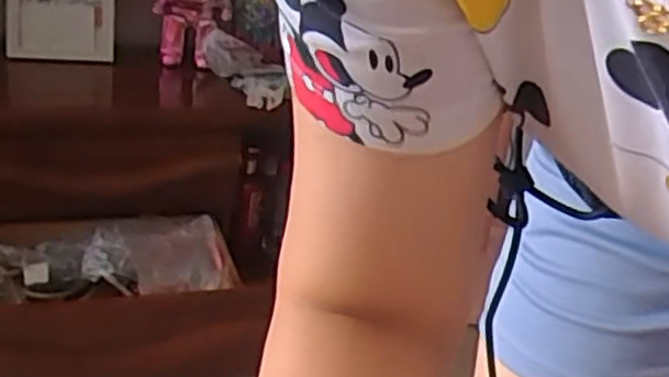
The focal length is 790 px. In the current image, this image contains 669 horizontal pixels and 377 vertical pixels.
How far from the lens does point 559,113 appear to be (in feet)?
1.012

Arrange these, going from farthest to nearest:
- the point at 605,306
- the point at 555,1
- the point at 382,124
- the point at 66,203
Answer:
the point at 66,203
the point at 605,306
the point at 382,124
the point at 555,1

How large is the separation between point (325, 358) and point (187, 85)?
1176mm

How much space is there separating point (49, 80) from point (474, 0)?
49.00 inches

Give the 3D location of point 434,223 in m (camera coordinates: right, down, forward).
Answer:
(0.042, 0.014, 0.329)

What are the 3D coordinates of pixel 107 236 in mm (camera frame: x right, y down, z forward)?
(-331, 70, 1162)

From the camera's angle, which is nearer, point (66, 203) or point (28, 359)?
point (28, 359)

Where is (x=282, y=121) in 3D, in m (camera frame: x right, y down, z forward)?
(-0.094, -0.122, 1.434)

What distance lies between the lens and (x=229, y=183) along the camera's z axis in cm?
136.6

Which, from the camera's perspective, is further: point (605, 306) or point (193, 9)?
point (193, 9)

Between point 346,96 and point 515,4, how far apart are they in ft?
0.228

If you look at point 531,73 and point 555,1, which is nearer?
point 555,1

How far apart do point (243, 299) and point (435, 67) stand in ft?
3.235

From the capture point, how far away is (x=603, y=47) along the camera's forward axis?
255mm

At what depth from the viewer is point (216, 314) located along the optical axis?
1184 millimetres

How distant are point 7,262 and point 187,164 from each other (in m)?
0.339

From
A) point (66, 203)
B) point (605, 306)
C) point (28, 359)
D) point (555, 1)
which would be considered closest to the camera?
point (555, 1)

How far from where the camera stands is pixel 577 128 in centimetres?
30.3

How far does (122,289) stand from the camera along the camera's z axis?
1174 mm

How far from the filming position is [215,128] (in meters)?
1.418

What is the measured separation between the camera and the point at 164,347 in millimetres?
1113

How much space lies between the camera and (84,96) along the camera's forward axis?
4.610ft
